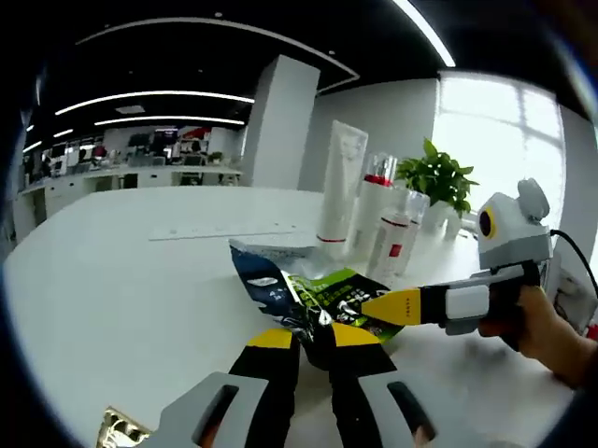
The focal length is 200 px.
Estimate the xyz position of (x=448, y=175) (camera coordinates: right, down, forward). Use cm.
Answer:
(54.4, -23.5, 60.7)

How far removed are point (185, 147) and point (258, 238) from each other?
183.11 inches

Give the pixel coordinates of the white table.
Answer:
(121, 279)

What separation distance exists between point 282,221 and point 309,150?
3390 mm

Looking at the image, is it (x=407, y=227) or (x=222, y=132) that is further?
(x=222, y=132)

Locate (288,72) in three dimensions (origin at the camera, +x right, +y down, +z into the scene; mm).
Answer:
(-282, -2262, 2047)

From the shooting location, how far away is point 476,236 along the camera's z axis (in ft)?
2.549

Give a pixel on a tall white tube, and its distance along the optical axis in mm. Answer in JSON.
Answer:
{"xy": [339, 183], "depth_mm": 240}

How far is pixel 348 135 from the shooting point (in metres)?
0.220

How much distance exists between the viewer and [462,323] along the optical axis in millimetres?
97

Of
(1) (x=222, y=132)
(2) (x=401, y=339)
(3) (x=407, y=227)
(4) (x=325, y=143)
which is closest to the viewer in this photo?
(2) (x=401, y=339)

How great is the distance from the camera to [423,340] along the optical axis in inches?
5.33

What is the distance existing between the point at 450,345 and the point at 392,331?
0.236ft

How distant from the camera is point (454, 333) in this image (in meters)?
0.102

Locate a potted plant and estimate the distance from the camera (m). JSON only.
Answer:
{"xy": [439, 177], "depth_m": 0.624}

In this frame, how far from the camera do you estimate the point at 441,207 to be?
624 millimetres

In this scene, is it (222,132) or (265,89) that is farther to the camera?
(222,132)

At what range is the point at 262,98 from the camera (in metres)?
2.255

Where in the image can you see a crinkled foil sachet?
(301, 291)

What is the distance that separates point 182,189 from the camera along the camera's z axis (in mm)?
617

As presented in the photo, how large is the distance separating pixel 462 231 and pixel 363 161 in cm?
96.3
